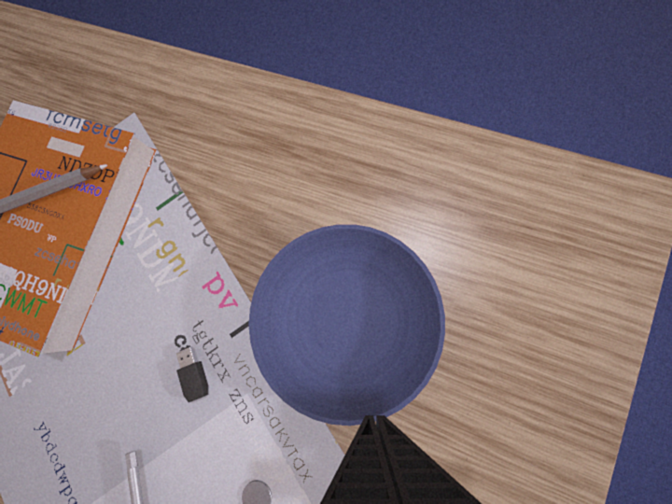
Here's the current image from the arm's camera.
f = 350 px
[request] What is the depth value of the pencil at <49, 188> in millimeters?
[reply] 267 millimeters.
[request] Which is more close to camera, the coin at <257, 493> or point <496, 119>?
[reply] The coin at <257, 493>.
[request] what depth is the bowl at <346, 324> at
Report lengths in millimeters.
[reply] 253 millimeters.
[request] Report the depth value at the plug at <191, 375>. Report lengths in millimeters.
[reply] 255 millimeters.
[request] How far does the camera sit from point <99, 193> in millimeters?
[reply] 270 millimeters.
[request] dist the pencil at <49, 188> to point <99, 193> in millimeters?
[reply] 36 millimeters.
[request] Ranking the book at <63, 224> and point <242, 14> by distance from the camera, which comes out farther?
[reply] Point <242, 14>.
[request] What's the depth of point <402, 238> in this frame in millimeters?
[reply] 264 millimeters.
